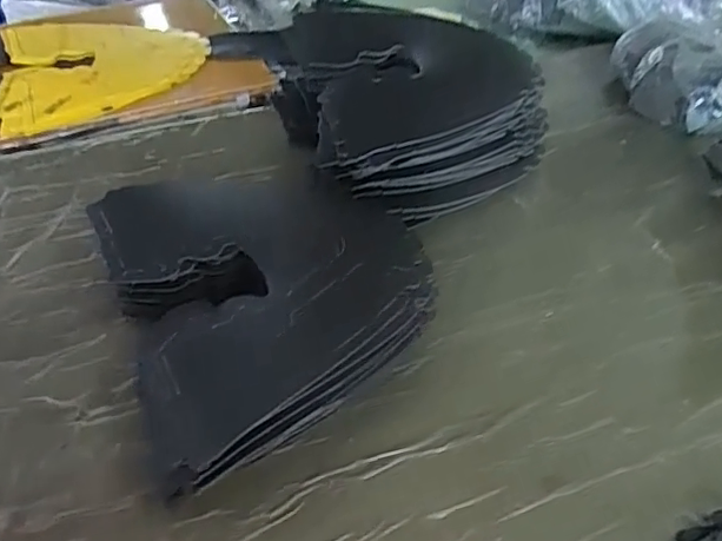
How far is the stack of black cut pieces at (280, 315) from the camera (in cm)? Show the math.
Edges: (135, 345), (431, 268)
Real size ≈ 22.7 cm
Size in the image = √((431 − 135)² + (345 − 268)²) = 306 px
Focal length ≈ 670 px
Distance from the camera = focal length × real size / size in the image = 670 × 22.7 / 306 = 49.7 cm
